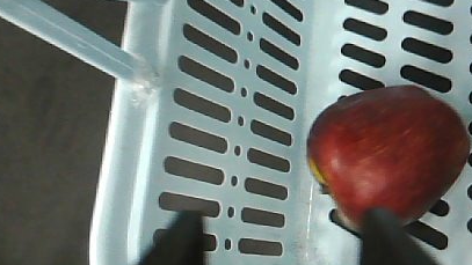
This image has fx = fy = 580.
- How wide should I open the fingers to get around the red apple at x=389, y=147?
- 77 mm
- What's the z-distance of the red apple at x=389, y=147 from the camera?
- 276 mm
